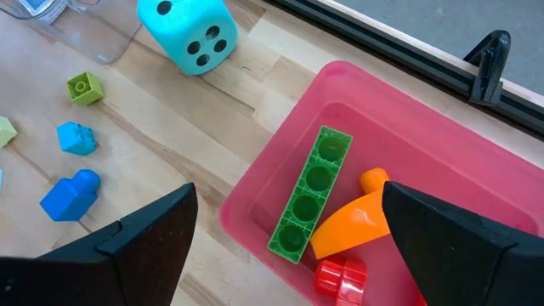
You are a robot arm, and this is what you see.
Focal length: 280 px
The true width of the long green block near (295, 228) is 3.1 centimetres.
In camera coordinates, the long green block near (295, 228) has a depth of 25.2 centimetres.
Physically, the long green block near (295, 228) is about 12.6 centimetres in length.
From where the picture was taken, the orange block near (355, 225) is about 24.5 centimetres away.
